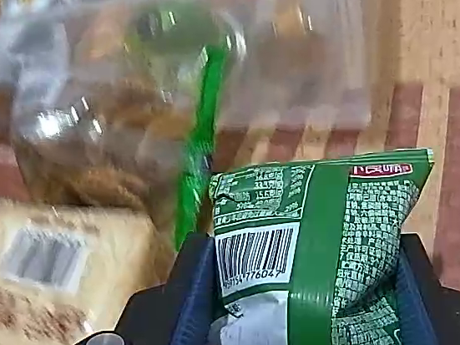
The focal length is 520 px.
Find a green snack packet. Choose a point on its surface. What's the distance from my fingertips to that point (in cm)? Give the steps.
Where the fingertips would meet: at (302, 268), depth ≈ 12.9 cm
Green snack packet: at (305, 235), depth ≈ 11.1 cm
Forward = object depth − fingertip depth = 11.1 − 12.9 = -1.8 cm
Right of the fingertips ≈ 0.1 cm
Down from the fingertips ≈ -1.3 cm
Distance = √(forward² + right² + down²) = √((-1.8)² + 0.1² + (-1.3)²) = 2.2 cm
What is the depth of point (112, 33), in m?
0.190
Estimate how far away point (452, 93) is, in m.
0.211
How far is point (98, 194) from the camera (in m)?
0.175
